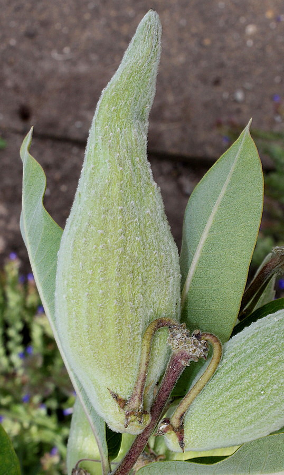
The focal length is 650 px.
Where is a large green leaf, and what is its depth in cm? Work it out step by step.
Position in the image: (221, 238)
Opposite edges: (202, 330), (248, 124)
Apparent size = sqrt((248 - 202)^2 + (330 - 124)^2) = 211 px
Real size: about 5.6 cm
Depth = focal length * real size / apparent size = 650 * 5.6 / 211 = 17.3 cm
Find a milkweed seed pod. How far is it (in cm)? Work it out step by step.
Position in the image: (119, 245)
Opposite edges: (109, 425), (147, 13)
Apparent size = sqrt((147 - 109)^2 + (425 - 13)^2) = 414 px
Real size: about 9.8 cm
Depth = focal length * real size / apparent size = 650 * 9.8 / 414 = 15.4 cm
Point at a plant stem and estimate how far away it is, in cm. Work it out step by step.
Position in the image: (200, 382)
Opposite edges: (173, 430), (219, 340)
Apparent size = sqrt((219 - 173)^2 + (430 - 340)^2) = 101 px
Real size: about 2.4 cm
Depth = focal length * real size / apparent size = 650 * 2.4 / 101 = 15.4 cm
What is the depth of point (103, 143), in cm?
15.5
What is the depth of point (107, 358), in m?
0.15
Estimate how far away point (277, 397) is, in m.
0.15
